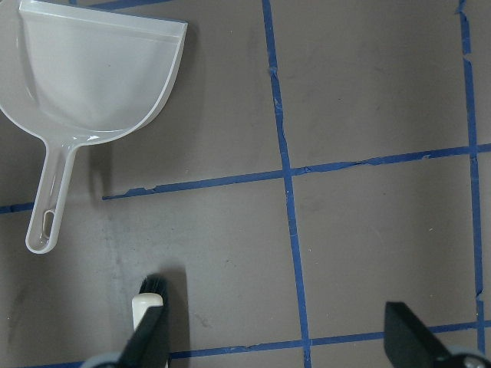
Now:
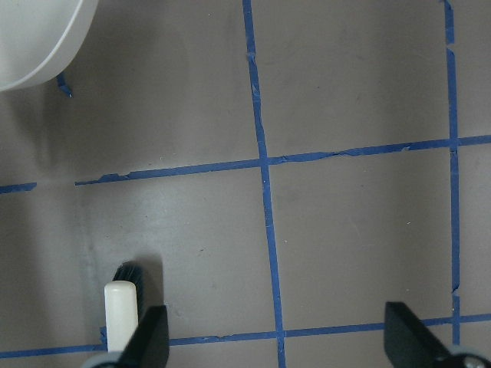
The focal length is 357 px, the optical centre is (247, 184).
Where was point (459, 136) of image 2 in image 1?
[478, 143]
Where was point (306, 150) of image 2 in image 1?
[328, 160]
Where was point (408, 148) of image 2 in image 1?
[428, 156]
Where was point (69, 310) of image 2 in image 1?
[97, 323]
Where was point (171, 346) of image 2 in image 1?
[198, 357]
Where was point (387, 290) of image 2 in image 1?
[412, 297]
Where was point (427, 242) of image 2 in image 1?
[450, 248]
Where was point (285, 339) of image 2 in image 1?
[311, 347]
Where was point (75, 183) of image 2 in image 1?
[102, 198]
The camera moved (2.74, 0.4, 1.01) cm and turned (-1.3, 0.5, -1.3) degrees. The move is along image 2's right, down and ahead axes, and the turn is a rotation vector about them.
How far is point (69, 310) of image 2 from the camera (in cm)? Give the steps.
In image 1: (97, 323)
Lens distortion: small
Without the rotation = (97, 323) rotated by (1.3, -0.5, 1.3) degrees = (92, 311)
Parallax in x = 92 - 69 = 23 px
Pixels from centre = 92 - 247 = -155 px
Depth = (focal length * move right - pixels from centre * move ahead) / parallax = (357 * 2.74 - (-155) * 1.01) / 23 = (978.18 - (-156.55)) / 23 = 1134.73 / 23 = 49.3 cm
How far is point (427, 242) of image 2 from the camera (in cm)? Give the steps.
In image 1: (450, 248)
Lens distortion: small
Without the rotation = (450, 248) rotated by (1.3, -0.5, 1.3) degrees = (444, 244)
Parallax in x = 444 - 427 = 17 px
Pixels from centre = 444 - 247 = 197 px
Depth = (focal length * move right - pixels from centre * move ahead) / parallax = (357 * 2.74 - 197 * 1.01) / 17 = (978.18 - 198.97) / 17 = 779.21 / 17 = 45.8 cm
